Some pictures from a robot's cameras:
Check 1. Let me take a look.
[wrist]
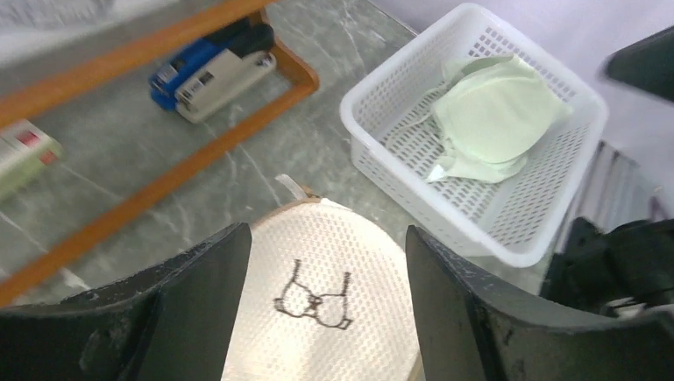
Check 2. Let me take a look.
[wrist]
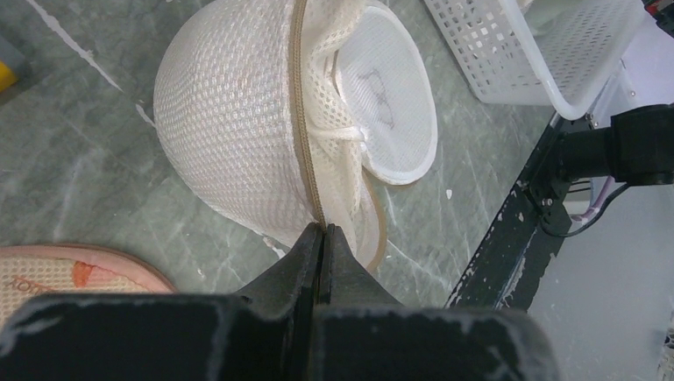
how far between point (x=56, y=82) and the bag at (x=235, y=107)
6.0 in
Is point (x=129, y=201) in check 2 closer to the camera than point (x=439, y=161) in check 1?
yes
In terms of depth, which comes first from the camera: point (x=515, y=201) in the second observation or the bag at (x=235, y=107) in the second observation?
the bag at (x=235, y=107) in the second observation
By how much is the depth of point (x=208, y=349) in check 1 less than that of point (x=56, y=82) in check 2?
4.8 in
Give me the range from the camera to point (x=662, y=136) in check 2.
15.3 in
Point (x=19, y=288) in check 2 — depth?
7.6 in
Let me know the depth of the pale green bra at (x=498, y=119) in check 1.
20.0 in
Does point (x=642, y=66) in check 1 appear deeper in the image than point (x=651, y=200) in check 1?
no
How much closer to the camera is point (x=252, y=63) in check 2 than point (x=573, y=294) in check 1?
13.0 in
